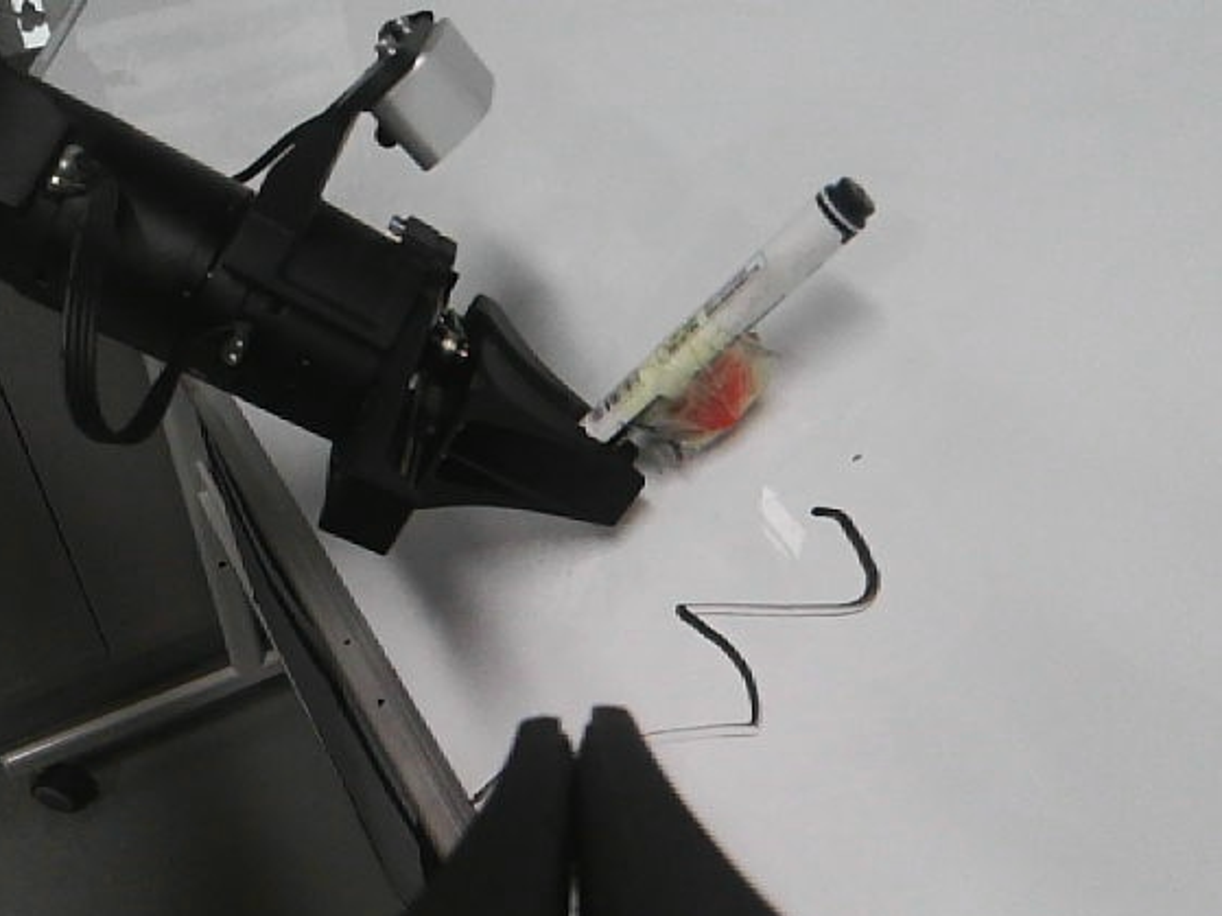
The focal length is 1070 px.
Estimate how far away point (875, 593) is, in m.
0.291
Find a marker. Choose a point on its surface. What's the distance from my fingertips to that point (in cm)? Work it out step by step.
Where the fingertips would meet: pixel (589, 792), depth: about 11.7 cm
Marker: pixel (796, 252), depth: about 31.3 cm
Forward = object depth - fingertip depth = 31.3 - 11.7 = 19.6 cm
Right of the fingertips: about 6.2 cm
Down from the fingertips: about -10.5 cm
Total distance = sqrt(forward^2 + right^2 + down^2) = sqrt(19.6^2 + 6.2^2 + (-10.5)^2) = 23.1 cm
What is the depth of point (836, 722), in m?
0.291
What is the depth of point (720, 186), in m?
0.351
